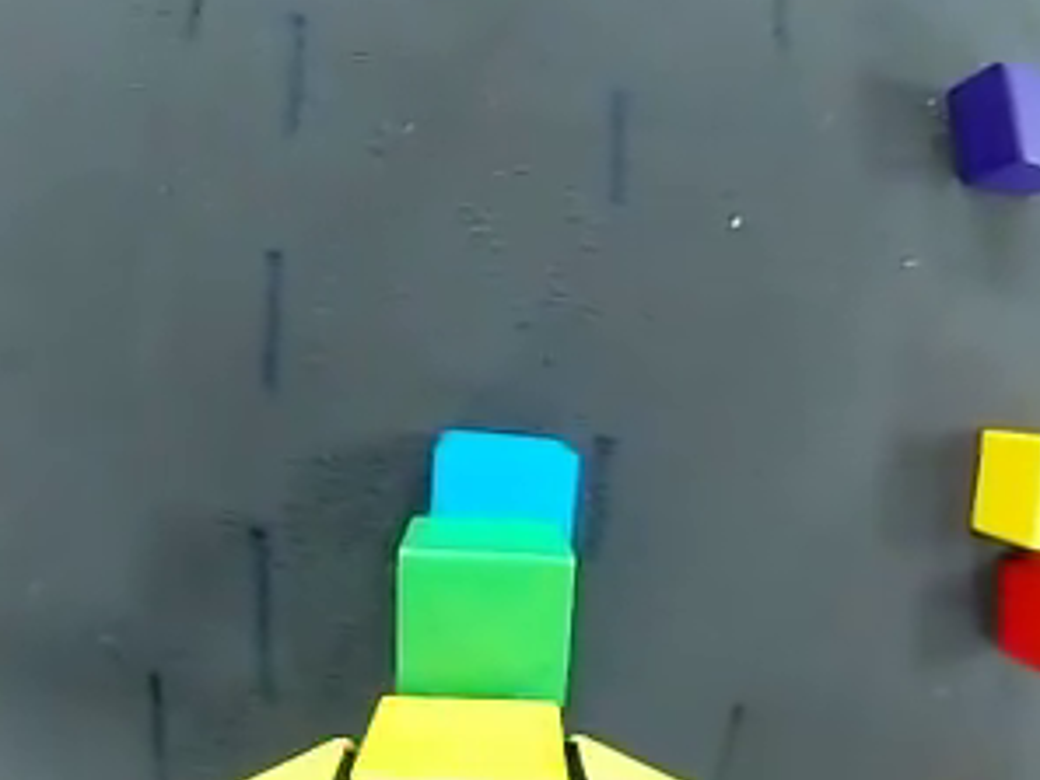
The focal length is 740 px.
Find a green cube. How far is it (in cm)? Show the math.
Position in the image: (481, 631)
Edges: (398, 602), (573, 613)
Size in pixels = √((573 − 398)² + (613 − 602)²) = 175 px
True size ≈ 3.0 cm
Distance = focal length × true size / size in pixels = 740 × 3.0 / 175 = 12.7 cm
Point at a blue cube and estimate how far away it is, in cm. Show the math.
Position in the image: (488, 473)
Edges: (435, 466), (576, 493)
Size in pixels = √((576 − 435)² + (493 − 466)²) = 144 px
True size ≈ 3.0 cm
Distance = focal length × true size / size in pixels = 740 × 3.0 / 144 = 15.4 cm
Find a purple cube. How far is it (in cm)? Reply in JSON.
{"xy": [1020, 138], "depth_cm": 13.7}
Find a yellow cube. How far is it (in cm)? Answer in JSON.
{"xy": [460, 778], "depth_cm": 9.5}
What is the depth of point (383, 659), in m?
0.189
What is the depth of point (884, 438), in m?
0.179
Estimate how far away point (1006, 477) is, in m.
0.165
